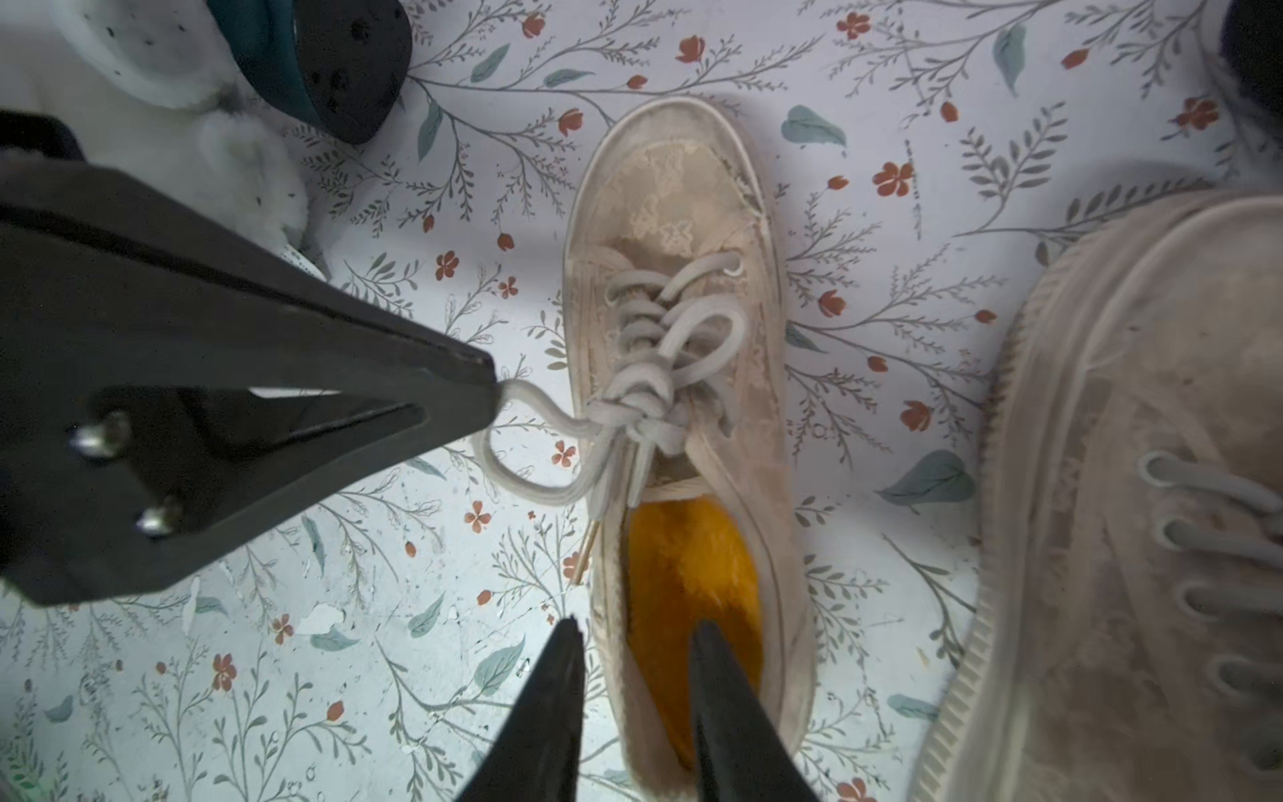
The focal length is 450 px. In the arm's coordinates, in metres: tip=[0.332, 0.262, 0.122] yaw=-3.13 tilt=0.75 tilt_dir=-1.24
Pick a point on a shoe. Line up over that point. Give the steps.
Shoe: pixel (677, 229)
Spot straight below the gripper: (682, 603)
Offset right in the image ~ -0.002 m
Offset up in the image ~ 0.131 m
Image right, in the arm's axes = (cos(yaw), sin(yaw)) = (cos(-3.13), sin(-3.13)) = (-1.000, -0.012)
Image up, in the arm's axes = (-sin(yaw), cos(yaw)) = (0.012, -1.000)
Move = offset right * image right + offset up * image up = -0.002 * (-1.000, -0.012) + 0.131 * (0.012, -1.000) = (0.004, -0.131) m
New position = tip + move = (0.332, 0.262) + (0.004, -0.131) = (0.336, 0.131) m
Distance to move = sqrt(0.004**2 + (-0.131)**2) = 0.131 m
Lined up already (within 0.02 m)? 0.131 >= 0.02, so no
